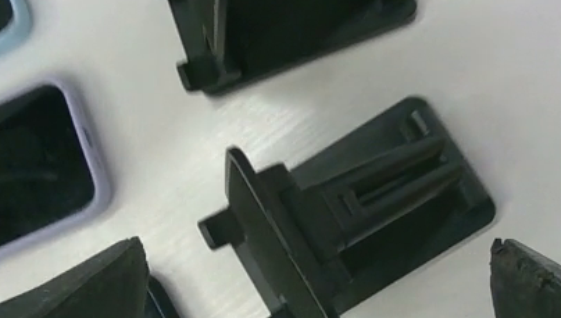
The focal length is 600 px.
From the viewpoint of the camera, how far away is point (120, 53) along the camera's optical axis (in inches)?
12.48

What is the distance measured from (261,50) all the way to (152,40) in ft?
0.201

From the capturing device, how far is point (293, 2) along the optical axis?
0.963 feet

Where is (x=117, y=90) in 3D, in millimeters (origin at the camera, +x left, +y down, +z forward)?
(82, -34, 314)

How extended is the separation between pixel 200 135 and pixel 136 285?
165mm

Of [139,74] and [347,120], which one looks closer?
[347,120]

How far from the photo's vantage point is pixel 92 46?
1.052 feet

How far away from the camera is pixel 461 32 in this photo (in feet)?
0.933

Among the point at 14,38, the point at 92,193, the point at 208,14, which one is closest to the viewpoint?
the point at 208,14

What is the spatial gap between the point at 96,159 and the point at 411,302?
16.8cm

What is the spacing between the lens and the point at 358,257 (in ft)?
0.898

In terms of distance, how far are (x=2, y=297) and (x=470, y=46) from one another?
264 mm

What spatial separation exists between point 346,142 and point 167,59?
10.3 cm

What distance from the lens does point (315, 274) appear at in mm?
188

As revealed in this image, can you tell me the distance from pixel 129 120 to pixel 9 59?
77 millimetres

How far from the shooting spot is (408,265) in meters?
0.269

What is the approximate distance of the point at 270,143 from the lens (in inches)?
11.60

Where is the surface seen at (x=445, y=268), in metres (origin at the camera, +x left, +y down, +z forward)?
(-0.076, 0.051, 0.270)

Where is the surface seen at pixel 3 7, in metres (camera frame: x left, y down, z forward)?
(0.141, -0.077, 0.321)

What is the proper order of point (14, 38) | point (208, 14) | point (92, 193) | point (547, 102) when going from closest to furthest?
point (208, 14)
point (547, 102)
point (92, 193)
point (14, 38)

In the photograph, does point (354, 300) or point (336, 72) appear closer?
point (354, 300)

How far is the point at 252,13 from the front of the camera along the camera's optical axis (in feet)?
0.973

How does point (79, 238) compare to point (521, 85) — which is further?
point (79, 238)
